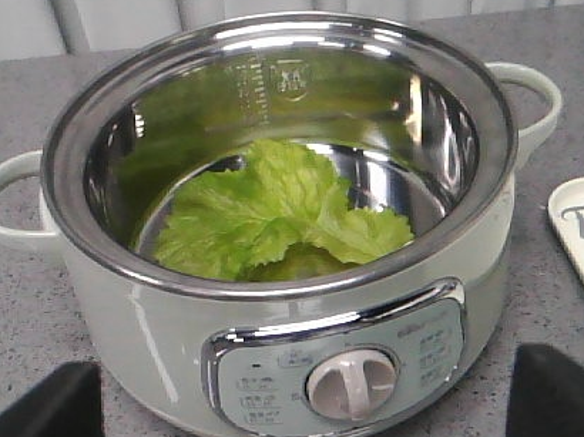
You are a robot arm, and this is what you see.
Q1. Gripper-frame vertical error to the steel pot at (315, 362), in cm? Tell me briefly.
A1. Move the gripper 8.9 centimeters down.

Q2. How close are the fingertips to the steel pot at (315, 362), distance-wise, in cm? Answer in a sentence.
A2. The distance from the fingertips to the steel pot at (315, 362) is 17.2 centimeters.

